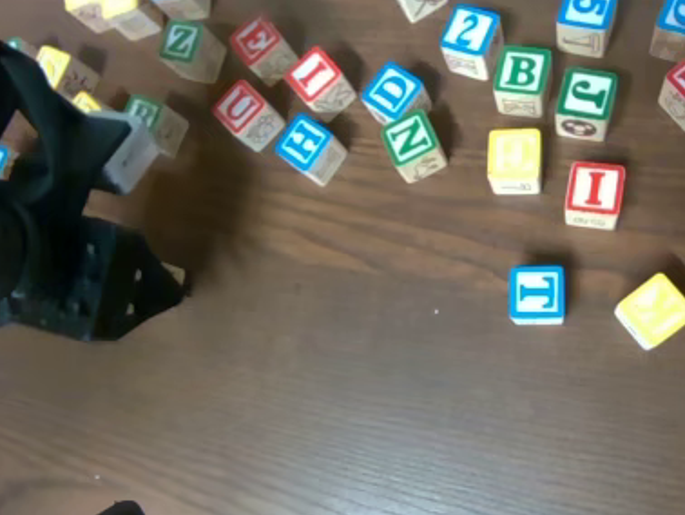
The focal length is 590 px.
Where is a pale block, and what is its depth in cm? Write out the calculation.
Pixel: (577, 28)
Opposite edges: (557, 25), (611, 25)
Apparent size = 611 - 557 = 54 px
Real size: about 3.1 cm
Depth = focal length * real size / apparent size = 590 * 3.1 / 54 = 33.9 cm
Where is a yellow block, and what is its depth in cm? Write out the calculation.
Pixel: (655, 310)
Opposite edges: (629, 331), (679, 292)
Apparent size = sqrt((679 - 629)^2 + (331 - 292)^2) = 63 px
Real size: about 3.4 cm
Depth = focal length * real size / apparent size = 590 * 3.4 / 63 = 31.8 cm
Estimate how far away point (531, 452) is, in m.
0.351
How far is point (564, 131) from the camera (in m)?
0.364
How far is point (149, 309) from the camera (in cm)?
37.5
